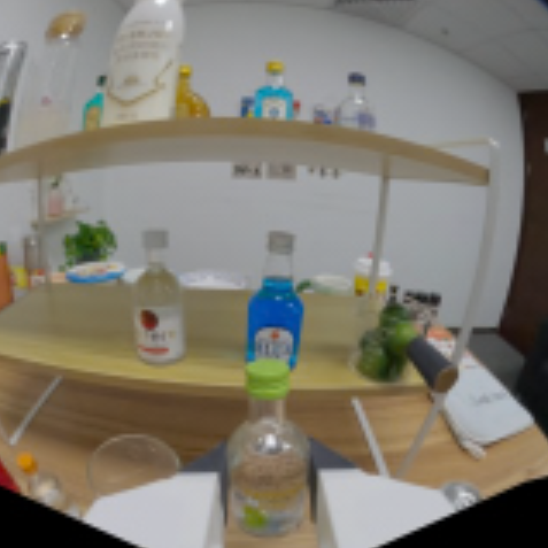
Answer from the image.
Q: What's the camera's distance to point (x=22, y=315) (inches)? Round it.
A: 10 in
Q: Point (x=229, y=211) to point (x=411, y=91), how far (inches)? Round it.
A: 66 in
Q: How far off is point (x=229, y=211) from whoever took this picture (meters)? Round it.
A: 1.95 m
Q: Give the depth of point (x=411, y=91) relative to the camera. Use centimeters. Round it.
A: 177 cm
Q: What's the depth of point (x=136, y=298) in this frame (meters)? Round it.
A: 0.20 m
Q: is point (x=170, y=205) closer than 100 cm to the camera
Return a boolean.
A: false
